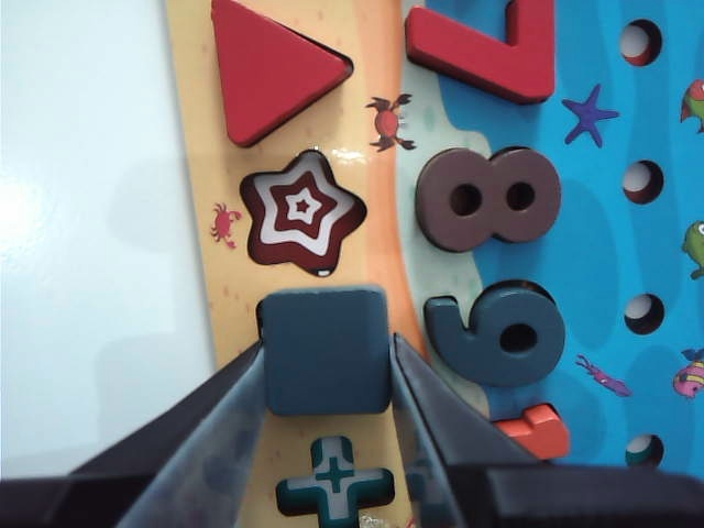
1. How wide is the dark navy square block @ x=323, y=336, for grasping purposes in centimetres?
around 3.1 centimetres
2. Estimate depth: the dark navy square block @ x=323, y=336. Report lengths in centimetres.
around 12.1 centimetres
